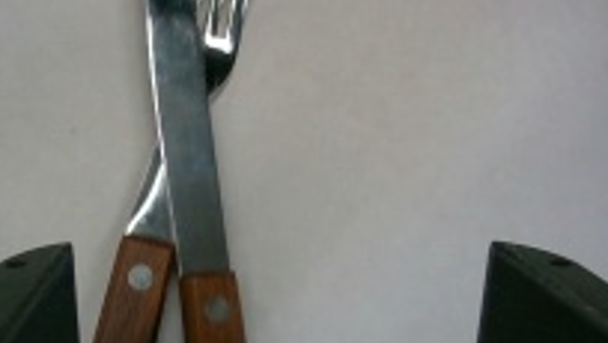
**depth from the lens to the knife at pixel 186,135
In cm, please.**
16.6 centimetres.

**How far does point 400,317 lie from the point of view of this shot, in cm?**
Close to 17.1 centimetres.

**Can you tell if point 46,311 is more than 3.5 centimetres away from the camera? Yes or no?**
yes

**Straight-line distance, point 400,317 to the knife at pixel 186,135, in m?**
Roughly 0.073 metres.

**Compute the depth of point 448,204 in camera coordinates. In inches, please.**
Looks like 7.4 inches.

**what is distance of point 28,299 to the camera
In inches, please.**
Point 28,299 sits about 3.1 inches away.

